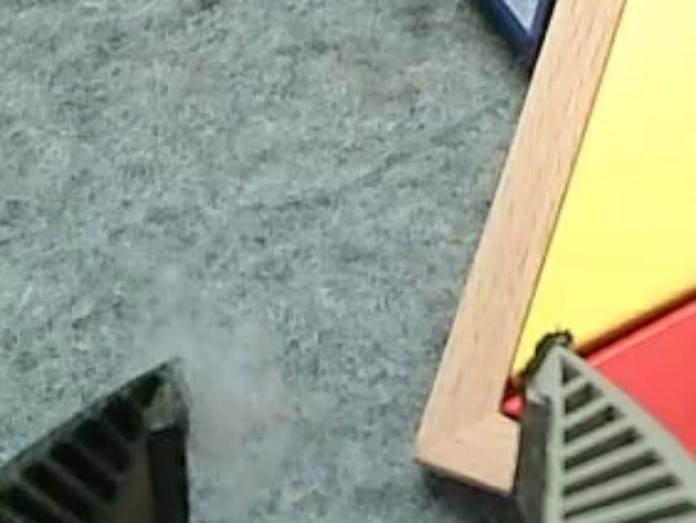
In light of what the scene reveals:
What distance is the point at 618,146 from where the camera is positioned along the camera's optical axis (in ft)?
0.541

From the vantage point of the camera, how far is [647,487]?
10.6 cm

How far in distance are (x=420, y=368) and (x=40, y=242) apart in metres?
0.071

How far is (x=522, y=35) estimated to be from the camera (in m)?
0.176

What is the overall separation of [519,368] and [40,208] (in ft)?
0.293

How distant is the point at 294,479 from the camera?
16.8cm

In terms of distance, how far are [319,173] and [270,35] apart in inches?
1.15

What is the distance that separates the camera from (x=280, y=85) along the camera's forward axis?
19.2 centimetres

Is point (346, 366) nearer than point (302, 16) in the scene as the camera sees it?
Yes

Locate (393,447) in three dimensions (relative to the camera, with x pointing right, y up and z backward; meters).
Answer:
(0.007, -0.028, -0.167)

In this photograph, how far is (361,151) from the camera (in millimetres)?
184

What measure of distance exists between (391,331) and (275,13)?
0.207 feet

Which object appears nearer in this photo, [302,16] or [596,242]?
[596,242]

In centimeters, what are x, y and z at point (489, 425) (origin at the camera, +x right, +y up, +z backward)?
(1.9, -2.3, -15.7)

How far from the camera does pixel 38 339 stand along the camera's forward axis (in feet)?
0.606

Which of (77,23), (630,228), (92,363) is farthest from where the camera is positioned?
(77,23)

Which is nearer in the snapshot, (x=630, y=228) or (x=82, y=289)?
(x=630, y=228)

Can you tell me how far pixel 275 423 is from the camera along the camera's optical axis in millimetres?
172

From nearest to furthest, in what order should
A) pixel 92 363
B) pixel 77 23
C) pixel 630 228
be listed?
pixel 630 228, pixel 92 363, pixel 77 23

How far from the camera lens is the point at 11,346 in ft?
0.608

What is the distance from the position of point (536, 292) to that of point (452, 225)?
22 mm

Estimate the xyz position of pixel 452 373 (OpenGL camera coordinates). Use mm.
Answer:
(15, -16, -160)

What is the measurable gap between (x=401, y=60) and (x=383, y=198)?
0.025 meters
